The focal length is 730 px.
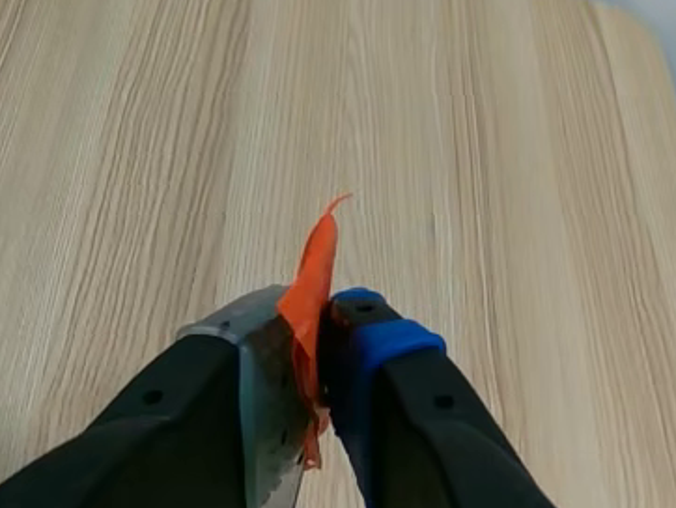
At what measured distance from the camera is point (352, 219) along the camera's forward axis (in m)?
0.49

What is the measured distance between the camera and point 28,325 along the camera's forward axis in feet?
1.30

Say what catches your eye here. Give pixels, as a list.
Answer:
- strip (310, 305)

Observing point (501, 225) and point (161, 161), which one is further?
point (501, 225)

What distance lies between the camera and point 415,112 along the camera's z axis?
0.56m

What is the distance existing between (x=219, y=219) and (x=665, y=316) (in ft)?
1.07

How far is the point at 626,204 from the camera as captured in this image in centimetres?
57.2

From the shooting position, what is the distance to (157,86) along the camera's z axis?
504 millimetres

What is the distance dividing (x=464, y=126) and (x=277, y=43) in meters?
0.15

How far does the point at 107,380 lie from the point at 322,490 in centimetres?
12.8

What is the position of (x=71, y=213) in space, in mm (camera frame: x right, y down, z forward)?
(-154, -23, 437)

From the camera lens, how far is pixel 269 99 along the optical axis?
526 mm

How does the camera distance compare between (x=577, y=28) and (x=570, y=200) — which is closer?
(x=570, y=200)

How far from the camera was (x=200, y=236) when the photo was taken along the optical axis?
45.3 centimetres

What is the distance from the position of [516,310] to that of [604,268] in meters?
0.09

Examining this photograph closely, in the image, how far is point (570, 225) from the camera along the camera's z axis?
543 mm

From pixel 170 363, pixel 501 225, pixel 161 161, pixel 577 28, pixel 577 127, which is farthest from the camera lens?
pixel 577 28

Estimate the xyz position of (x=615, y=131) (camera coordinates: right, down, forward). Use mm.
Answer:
(237, -105, 616)
